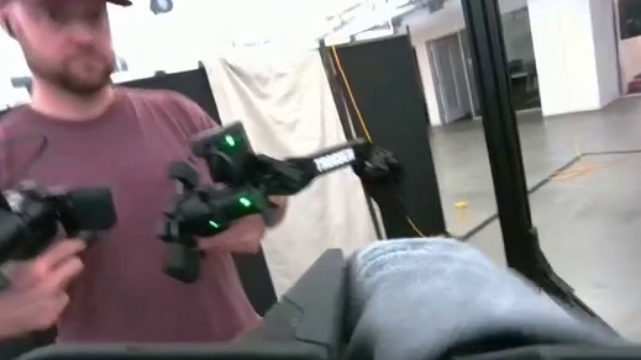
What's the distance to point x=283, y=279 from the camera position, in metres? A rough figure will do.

about 2.33 m

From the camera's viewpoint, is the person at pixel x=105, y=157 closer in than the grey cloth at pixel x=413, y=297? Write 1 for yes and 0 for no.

0

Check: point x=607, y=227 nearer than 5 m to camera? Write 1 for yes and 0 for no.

1

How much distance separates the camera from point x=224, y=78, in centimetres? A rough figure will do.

about 224 cm

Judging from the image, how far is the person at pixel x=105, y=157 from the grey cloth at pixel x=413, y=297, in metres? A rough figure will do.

about 0.72 m

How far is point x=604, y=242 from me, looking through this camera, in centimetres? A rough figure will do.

about 267 cm

